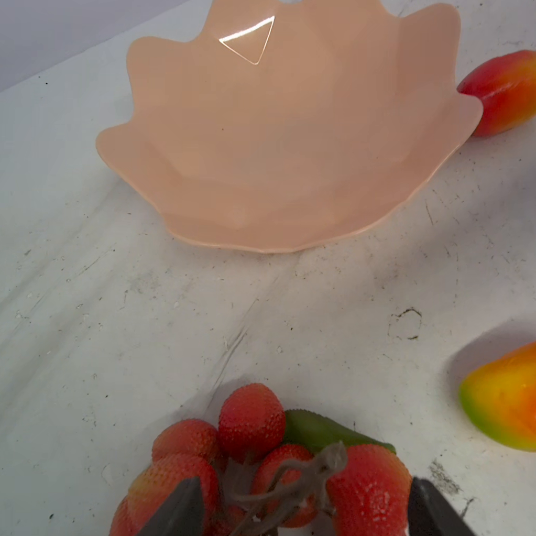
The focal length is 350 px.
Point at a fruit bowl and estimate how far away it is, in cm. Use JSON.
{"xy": [301, 117], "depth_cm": 30.2}
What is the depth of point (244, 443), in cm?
17.9
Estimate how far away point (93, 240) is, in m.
0.288
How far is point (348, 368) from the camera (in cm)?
22.2
